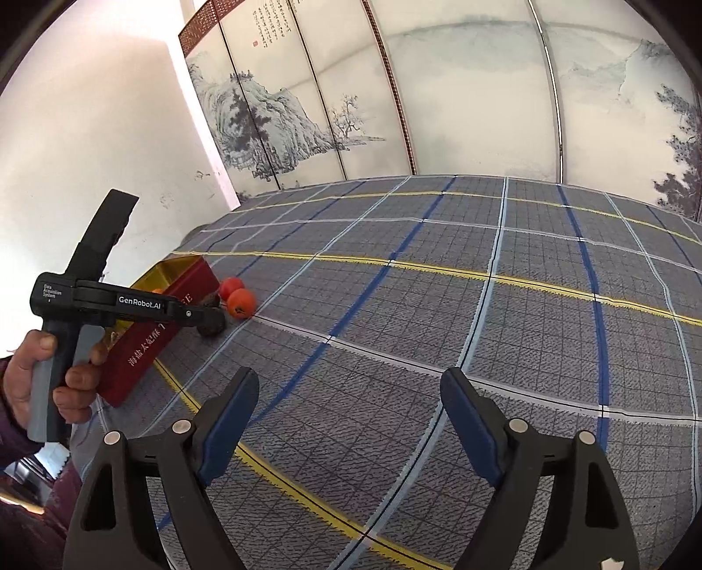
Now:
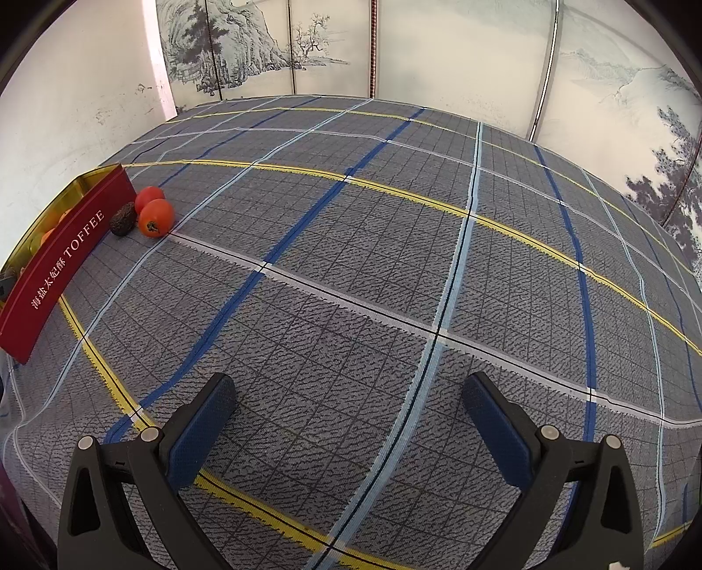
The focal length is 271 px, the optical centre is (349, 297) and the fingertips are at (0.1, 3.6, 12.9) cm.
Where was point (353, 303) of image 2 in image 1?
[394, 360]
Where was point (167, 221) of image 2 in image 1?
[251, 306]
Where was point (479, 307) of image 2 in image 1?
[494, 352]
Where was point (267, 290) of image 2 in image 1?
[332, 354]
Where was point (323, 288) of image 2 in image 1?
[372, 351]
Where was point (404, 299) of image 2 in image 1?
[433, 354]
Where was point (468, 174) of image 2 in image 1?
[492, 237]
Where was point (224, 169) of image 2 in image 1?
[292, 261]
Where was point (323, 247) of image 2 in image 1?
[373, 322]
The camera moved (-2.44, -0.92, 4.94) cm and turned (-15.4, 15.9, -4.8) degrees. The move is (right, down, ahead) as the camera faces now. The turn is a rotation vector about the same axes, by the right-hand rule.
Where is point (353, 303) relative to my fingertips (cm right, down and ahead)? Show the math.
Match in image 1: (394, 360)
Lens distortion: small
Without the rotation = (394, 360) rotated by (15.4, -15.9, 4.8) degrees = (315, 286)
Parallax in x = 315 - 353 = -38 px
Pixels from centre = 315 - 349 = -34 px
Depth = (focal length · move right - pixels from centre · move ahead) / parallax = (271 · (-2.44) - (-34) · 4.94) / (-38) = (-661.24 - (-167.96)) / (-38) = -493.28 / (-38) = 13.0 cm
Right of the camera = (x - centre x) · depth / focal length = (353 - 349) · 13.0 / 271 = 0.2 cm
Down from the camera = (y - centre y) · depth / focal length = (303 - 297) · 13.0 / 271 = 0.3 cm
From the fingertips = (right, down, depth) - fingertips = (0.2, 0.3, 13.0) - (0.1, 3.6, 12.9) = (0.1, -3.3, 0.1) cm
Between the fingers? no
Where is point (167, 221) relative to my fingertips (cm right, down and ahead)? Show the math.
Match in image 1: (251, 306)
Lens distortion: too large to triangulate
Depth ≈ 16.9 cm
Right of the camera ≈ -14.1 cm
Down from the camera ≈ -5.9 cm
From the fingertips = (right, down, depth) - fingertips = (-14.1, -5.9, 16.9) - (0.1, 3.6, 12.9) = (-14.2, -9.5, 4.0) cm
Between the fingers? no
